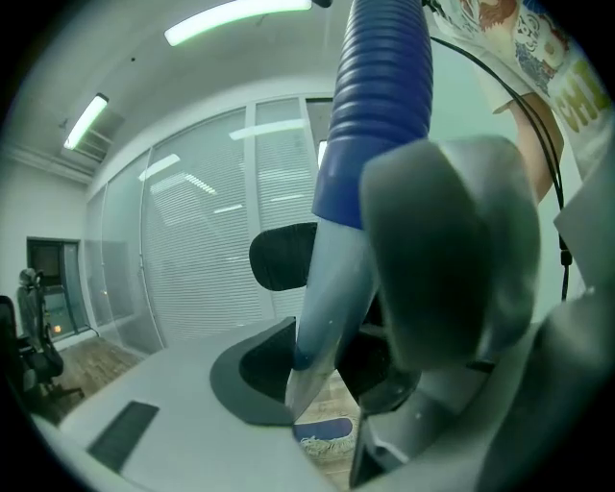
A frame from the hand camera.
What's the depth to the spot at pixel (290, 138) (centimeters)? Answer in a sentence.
The camera sees the spot at pixel (290, 138) at a depth of 99.0 centimeters.
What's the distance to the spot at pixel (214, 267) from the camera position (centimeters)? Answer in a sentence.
The spot at pixel (214, 267) is at a depth of 94.8 centimeters.
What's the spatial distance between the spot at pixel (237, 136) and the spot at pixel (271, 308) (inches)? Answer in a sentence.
Going straight from the spot at pixel (237, 136) to the spot at pixel (271, 308) covers 55.3 inches.
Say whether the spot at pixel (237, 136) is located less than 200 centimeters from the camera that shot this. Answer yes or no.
yes
